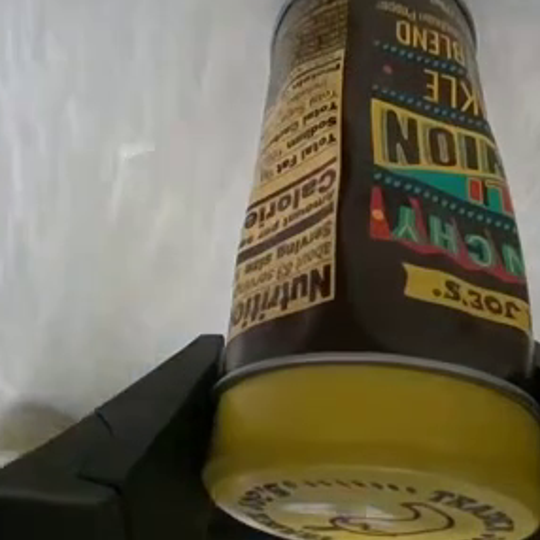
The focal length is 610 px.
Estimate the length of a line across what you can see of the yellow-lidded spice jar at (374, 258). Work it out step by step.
Real size ≈ 4.3 cm
Opposite edges: (241, 237), (526, 282)
Apparent size = √((526 - 241)² + (282 - 237)²) = 289 px
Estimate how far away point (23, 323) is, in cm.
23.6
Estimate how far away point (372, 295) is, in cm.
7.6
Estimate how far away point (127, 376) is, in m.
0.254
